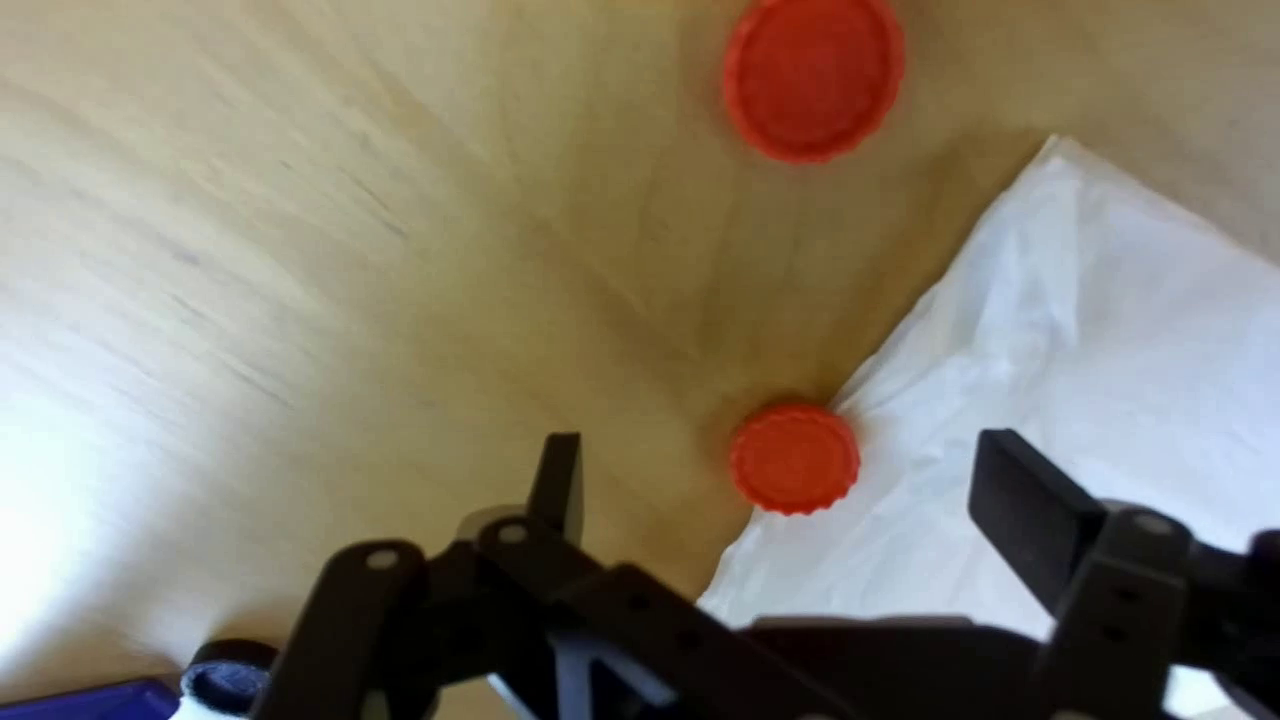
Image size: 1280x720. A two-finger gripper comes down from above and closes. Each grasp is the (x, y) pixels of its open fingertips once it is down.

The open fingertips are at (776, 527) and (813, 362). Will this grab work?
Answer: Yes

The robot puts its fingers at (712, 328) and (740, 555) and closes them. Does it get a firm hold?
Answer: No

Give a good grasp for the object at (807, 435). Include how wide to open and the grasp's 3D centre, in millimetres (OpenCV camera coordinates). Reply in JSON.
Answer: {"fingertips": [[692, 482], [894, 420]], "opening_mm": 54, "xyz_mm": [37, 22, 188]}

